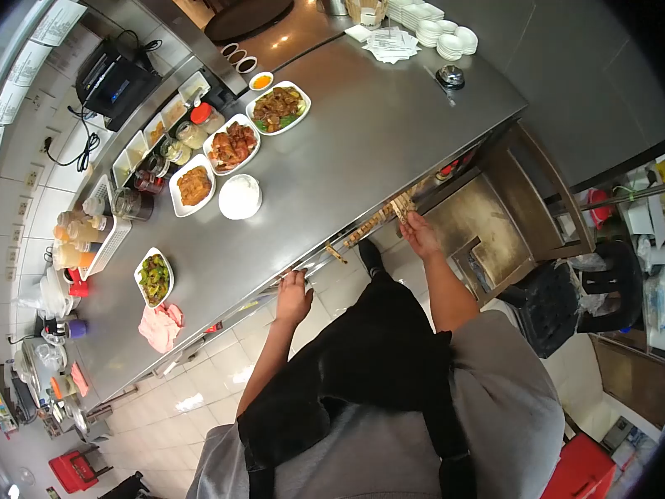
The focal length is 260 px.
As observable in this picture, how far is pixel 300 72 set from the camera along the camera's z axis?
89.5 centimetres

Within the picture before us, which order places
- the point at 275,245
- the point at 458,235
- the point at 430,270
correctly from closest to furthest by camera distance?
1. the point at 430,270
2. the point at 275,245
3. the point at 458,235

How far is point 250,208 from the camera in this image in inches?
21.34

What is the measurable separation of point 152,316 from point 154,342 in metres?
0.088

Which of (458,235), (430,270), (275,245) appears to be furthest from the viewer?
(458,235)

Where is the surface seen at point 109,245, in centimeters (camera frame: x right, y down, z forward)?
(-74.2, -2.8, 61.5)

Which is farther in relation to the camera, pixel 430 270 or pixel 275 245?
pixel 275 245

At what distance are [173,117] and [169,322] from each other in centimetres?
62.2

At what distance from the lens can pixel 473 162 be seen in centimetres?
92.1

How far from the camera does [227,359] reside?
1.400 meters

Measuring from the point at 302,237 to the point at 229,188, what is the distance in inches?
7.99

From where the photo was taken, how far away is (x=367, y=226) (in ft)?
2.054

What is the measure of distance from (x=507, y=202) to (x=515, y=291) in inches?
13.84

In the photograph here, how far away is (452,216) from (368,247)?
0.509 m

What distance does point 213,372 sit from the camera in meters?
1.406

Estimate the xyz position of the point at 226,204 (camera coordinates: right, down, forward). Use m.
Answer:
(-0.242, -0.105, 0.546)

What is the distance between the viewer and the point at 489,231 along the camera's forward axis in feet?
2.743

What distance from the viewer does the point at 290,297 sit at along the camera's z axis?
53.9 centimetres

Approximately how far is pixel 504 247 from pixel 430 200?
13.68 inches

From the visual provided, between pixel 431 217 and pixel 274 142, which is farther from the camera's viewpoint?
pixel 431 217

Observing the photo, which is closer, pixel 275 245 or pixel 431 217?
pixel 275 245

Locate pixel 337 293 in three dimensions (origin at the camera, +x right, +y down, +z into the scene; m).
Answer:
(0.028, 0.235, 1.346)

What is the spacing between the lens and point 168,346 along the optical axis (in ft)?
1.968
